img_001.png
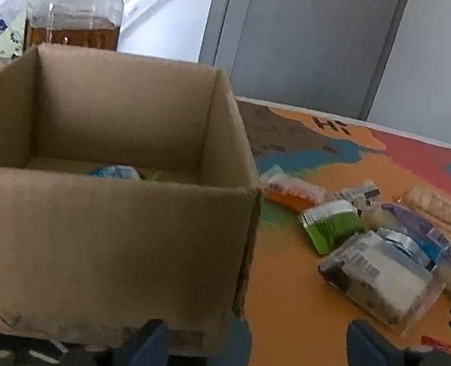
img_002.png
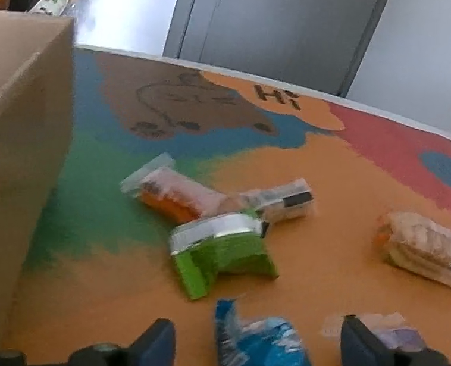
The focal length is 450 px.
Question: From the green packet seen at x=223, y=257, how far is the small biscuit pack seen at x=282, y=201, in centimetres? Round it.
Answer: around 7 centimeters

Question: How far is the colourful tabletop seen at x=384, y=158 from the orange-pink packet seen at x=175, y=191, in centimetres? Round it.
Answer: around 27 centimeters

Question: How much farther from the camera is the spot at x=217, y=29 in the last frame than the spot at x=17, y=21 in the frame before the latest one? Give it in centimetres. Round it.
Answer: 40 centimeters

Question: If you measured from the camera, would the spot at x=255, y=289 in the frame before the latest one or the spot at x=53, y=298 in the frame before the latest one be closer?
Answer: the spot at x=53, y=298 in the frame before the latest one

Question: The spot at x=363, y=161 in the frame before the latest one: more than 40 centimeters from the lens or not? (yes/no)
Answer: yes

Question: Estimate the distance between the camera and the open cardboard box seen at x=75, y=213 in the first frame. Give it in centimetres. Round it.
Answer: around 16 centimeters

